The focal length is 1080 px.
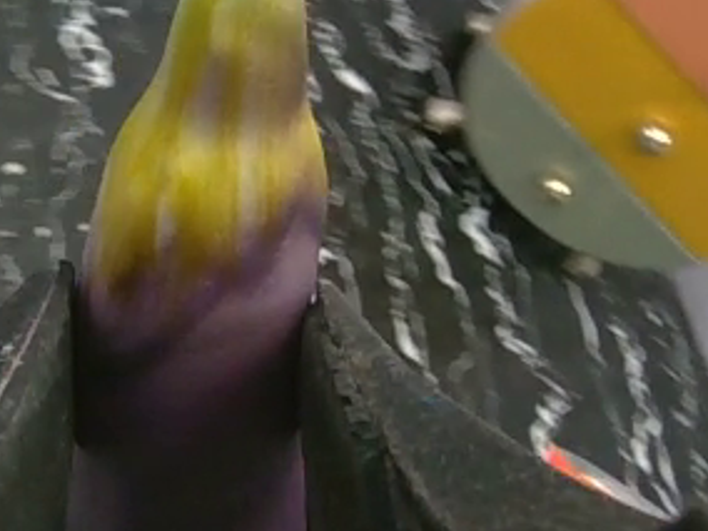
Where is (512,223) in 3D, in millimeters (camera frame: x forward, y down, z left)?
(806, -32, -112)

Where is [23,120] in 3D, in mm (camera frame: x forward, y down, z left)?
(540, -75, 172)

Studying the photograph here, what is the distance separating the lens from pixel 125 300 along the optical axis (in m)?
0.128

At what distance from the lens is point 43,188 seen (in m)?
0.535

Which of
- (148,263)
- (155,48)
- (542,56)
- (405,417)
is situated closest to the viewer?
(405,417)

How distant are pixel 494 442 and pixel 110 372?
2.30 inches

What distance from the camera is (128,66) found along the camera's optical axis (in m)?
0.605

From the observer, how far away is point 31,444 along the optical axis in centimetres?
10.4

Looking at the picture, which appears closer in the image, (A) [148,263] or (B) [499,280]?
(A) [148,263]

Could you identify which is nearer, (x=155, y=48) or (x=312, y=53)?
(x=155, y=48)

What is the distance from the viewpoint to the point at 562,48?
0.687 m

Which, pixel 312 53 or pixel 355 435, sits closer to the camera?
pixel 355 435

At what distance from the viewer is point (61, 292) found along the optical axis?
13.2 cm

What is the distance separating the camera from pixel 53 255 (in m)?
0.524

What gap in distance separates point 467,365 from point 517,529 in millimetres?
641

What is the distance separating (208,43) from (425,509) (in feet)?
0.208

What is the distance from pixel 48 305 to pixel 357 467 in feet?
0.163

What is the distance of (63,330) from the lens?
0.425ft

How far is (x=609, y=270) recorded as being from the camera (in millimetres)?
871

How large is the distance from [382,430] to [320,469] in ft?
0.103

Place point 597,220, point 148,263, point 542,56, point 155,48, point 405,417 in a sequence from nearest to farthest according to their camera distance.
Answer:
1. point 405,417
2. point 148,263
3. point 155,48
4. point 542,56
5. point 597,220

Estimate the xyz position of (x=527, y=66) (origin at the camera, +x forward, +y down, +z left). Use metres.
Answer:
(0.701, -0.128, -0.108)

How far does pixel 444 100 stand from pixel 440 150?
0.169 feet
